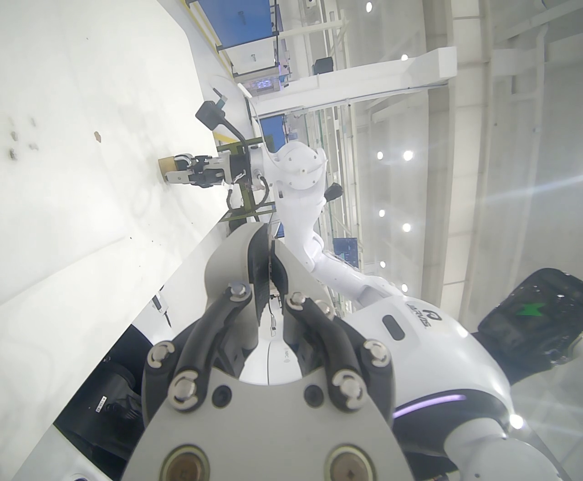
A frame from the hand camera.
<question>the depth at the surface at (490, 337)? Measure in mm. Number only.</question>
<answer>434</answer>
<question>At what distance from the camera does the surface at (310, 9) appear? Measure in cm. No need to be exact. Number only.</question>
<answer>391</answer>
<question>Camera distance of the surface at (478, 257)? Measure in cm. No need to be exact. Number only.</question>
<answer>347</answer>
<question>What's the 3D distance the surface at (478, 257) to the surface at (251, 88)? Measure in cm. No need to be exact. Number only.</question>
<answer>540</answer>
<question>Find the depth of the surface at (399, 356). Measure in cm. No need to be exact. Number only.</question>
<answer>37</answer>
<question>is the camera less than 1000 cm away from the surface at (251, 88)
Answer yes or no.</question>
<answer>Yes</answer>
